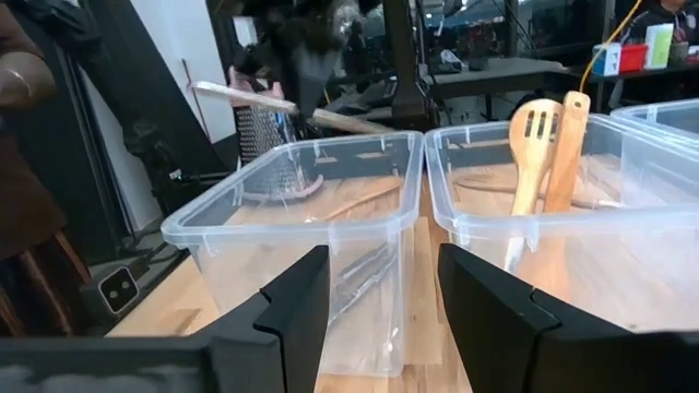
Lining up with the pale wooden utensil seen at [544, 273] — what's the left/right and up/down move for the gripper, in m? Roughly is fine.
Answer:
Shift it 0.10 m right and 0.06 m down.
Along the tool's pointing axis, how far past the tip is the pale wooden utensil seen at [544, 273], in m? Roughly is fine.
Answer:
Still 0.09 m.
